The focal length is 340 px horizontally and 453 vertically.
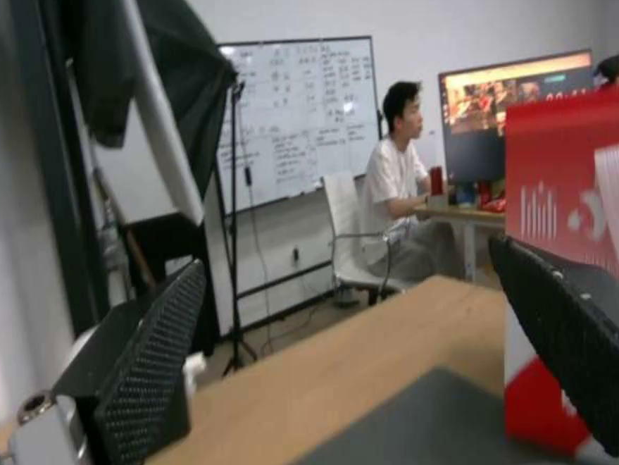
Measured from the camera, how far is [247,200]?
2.448 metres

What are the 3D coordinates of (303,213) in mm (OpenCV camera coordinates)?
(-49, -118, 2824)

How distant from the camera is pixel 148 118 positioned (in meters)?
1.062

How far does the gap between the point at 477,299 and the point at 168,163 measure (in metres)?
0.953

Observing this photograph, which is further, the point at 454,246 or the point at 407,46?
the point at 407,46

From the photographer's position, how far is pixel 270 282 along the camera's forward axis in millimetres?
2766

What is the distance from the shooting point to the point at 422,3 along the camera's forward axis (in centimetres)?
301.6

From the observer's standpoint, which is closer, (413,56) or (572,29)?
(413,56)

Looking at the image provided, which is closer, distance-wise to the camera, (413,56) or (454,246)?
(454,246)

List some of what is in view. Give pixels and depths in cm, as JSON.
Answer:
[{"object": "takeout bag", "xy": [577, 182], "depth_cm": 35.2}]

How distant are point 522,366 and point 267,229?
2.396 meters

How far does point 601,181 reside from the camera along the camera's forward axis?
330 millimetres

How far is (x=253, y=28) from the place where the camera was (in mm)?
2436

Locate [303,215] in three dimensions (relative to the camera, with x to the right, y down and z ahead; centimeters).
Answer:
(-4.9, -10.5, 282.6)

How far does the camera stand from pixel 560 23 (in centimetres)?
381.9

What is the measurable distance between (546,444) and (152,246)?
2341 mm

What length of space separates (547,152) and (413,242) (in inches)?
61.94

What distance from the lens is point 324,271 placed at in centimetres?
297.6
